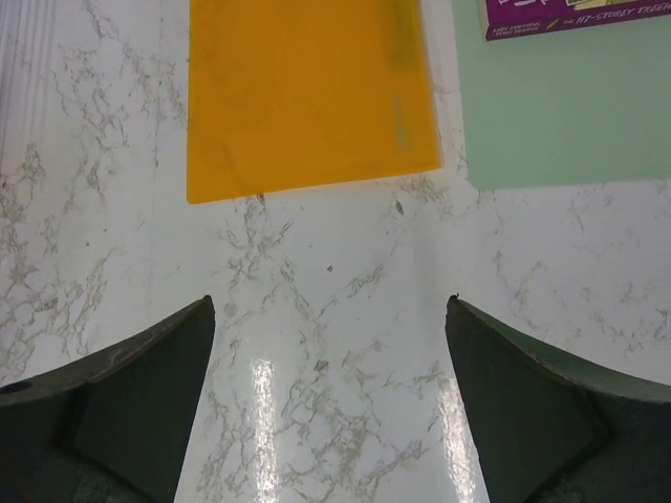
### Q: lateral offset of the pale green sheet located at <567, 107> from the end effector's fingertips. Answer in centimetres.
right by 20.6 centimetres

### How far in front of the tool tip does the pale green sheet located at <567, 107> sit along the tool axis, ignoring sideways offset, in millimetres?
241 millimetres

